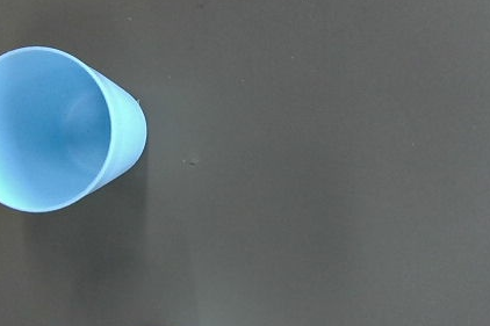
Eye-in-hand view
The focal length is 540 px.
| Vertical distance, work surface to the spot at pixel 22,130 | 4.0 centimetres |
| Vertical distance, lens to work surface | 31.5 centimetres |
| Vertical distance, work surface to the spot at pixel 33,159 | 3.5 centimetres |
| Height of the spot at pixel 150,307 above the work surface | 0.0 centimetres |
